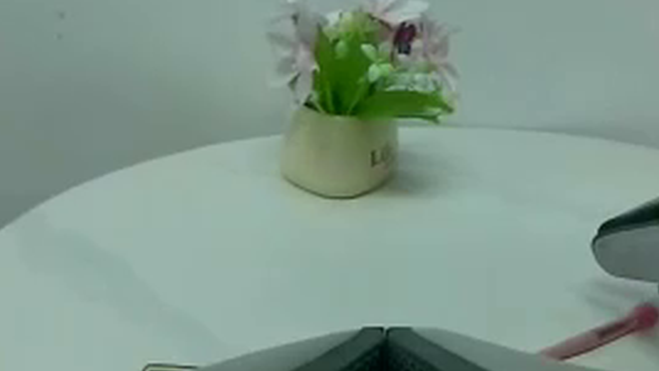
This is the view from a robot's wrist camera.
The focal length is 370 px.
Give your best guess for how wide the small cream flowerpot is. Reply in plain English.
Maybe 7.0 cm.

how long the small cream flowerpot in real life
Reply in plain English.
Approximately 10.3 cm.

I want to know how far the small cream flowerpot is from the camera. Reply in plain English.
I'd say 32.6 cm.

